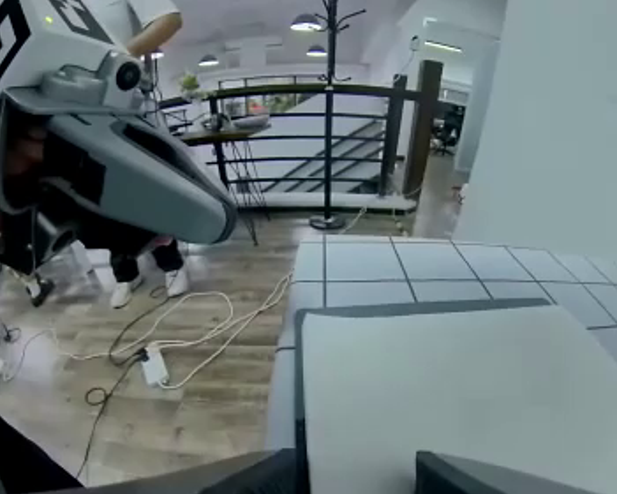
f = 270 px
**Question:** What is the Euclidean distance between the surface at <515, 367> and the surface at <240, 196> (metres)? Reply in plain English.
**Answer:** The distance from the surface at <515, 367> to the surface at <240, 196> is 2.533 m.

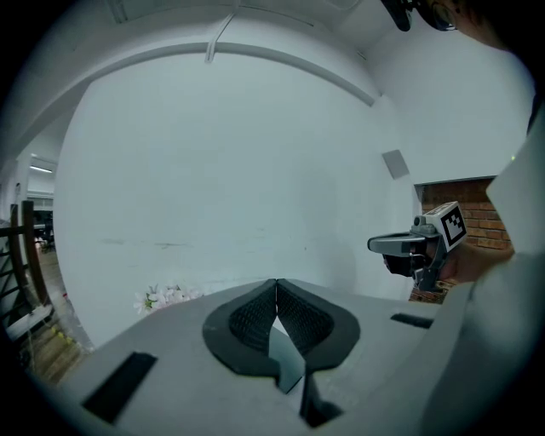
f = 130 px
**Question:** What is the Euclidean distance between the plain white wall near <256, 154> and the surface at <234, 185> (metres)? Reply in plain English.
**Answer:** The distance from the plain white wall near <256, 154> to the surface at <234, 185> is 0.161 m.

